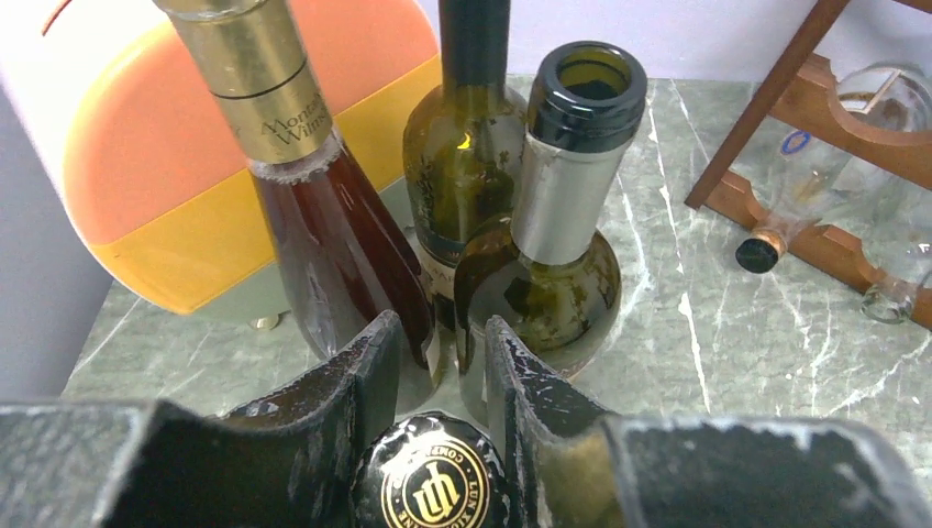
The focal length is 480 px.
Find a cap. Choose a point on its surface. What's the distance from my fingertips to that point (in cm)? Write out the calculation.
Where the fingertips would meet: pixel (444, 323), depth ≈ 14.9 cm
Cap: pixel (755, 253), depth ≈ 36.8 cm
Forward = object depth − fingertip depth = 36.8 − 14.9 = 21.9 cm
Right of the fingertips ≈ 23.4 cm
Down from the fingertips ≈ -2.8 cm
Total distance = √(forward² + right² + down²) = √(21.9² + 23.4² + (-2.8)²) = 32.2 cm
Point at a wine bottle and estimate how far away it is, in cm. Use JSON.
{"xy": [539, 275], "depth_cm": 17.8}
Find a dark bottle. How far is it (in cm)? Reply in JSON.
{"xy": [347, 259], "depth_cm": 18.7}
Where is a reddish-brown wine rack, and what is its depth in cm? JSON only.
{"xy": [794, 98], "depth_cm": 32.9}
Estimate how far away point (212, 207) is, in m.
0.253
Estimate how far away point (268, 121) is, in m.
0.130
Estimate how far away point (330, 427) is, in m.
0.071
